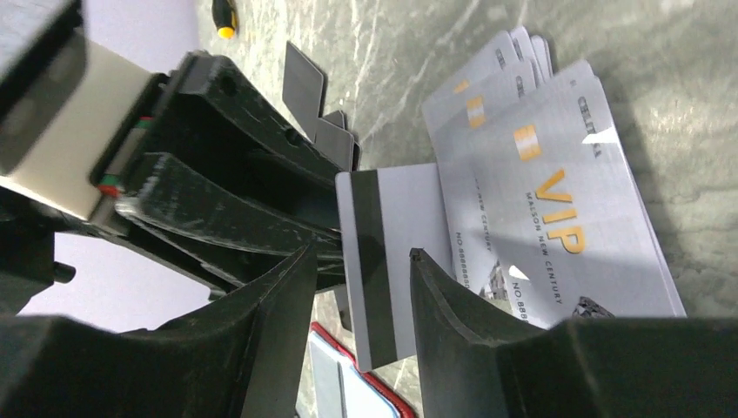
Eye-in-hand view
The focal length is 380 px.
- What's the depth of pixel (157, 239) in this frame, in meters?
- 0.145m from the camera.
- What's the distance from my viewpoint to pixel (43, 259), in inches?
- Around 7.8in.
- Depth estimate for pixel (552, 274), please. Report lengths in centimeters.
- Pixel (552, 274) sits about 12.7cm away.
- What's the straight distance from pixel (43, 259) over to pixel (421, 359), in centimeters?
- Just about 20.9cm.
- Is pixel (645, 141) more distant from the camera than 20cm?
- No
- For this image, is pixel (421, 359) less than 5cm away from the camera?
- No
